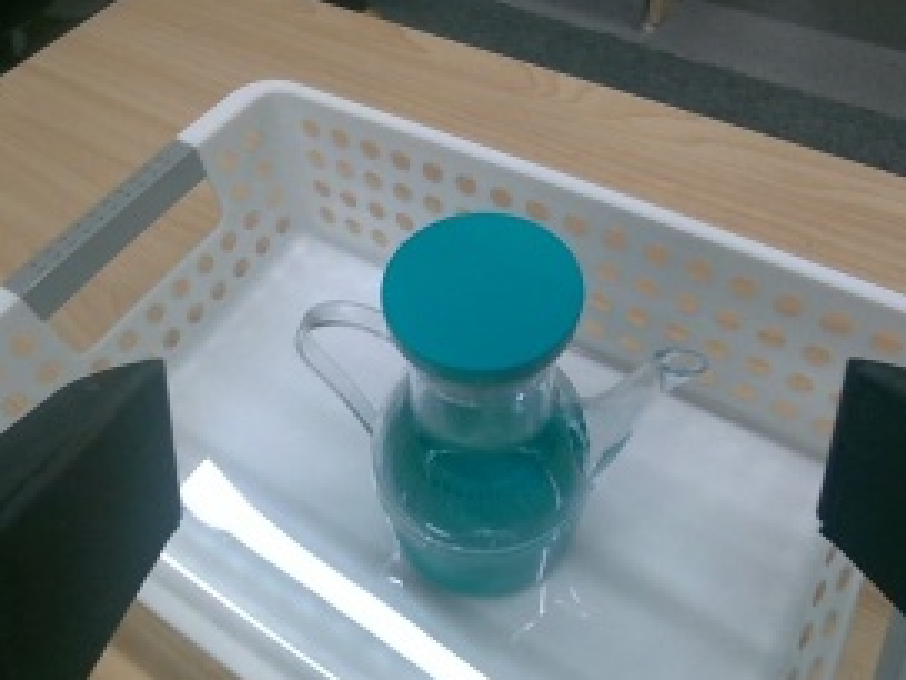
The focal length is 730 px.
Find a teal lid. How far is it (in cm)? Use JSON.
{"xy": [481, 281], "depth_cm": 15.7}
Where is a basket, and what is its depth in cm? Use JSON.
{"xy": [674, 641], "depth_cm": 22.0}
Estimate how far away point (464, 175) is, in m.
0.255
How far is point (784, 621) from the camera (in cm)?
22.0
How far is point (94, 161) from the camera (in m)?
0.378
